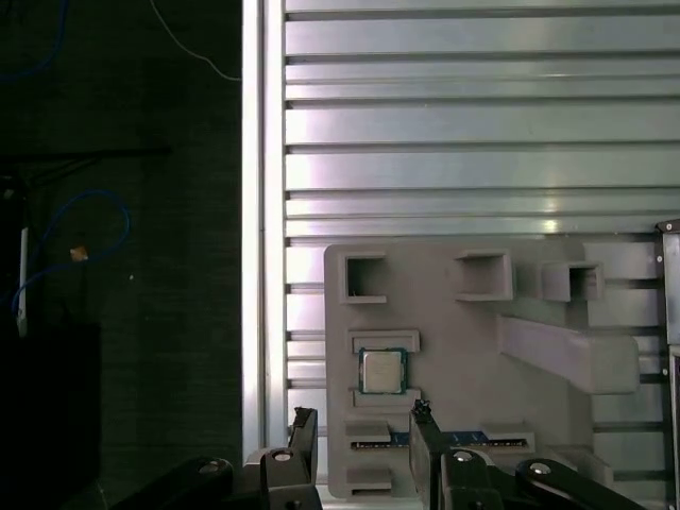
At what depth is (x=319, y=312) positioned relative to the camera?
0.36 meters

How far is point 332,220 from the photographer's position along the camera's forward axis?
36.1 centimetres

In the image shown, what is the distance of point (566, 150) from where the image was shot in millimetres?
361

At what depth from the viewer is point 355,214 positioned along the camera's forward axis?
0.36 metres

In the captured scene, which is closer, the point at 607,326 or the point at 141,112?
the point at 607,326

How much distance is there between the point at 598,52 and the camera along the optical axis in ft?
1.19

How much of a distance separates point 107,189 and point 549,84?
1.23 m

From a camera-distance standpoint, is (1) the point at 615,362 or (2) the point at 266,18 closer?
(1) the point at 615,362

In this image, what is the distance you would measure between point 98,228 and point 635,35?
51.06 inches

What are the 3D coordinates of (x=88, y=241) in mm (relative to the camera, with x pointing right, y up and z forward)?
(-736, 54, 1219)

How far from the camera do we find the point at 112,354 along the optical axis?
1.20 m

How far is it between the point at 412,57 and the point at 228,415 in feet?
3.61

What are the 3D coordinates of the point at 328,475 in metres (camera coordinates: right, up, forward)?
(-0.009, -0.177, 0.342)

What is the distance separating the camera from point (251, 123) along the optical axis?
364 mm

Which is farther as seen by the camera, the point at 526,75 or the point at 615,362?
the point at 526,75

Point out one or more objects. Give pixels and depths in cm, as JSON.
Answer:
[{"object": "grey moulded fixture", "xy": [478, 351], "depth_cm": 34.6}, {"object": "slatted aluminium table", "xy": [478, 129], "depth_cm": 36.2}, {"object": "cpu", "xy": [381, 370], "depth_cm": 33.2}]

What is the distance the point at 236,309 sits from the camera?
1.21m

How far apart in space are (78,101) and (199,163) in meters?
0.42
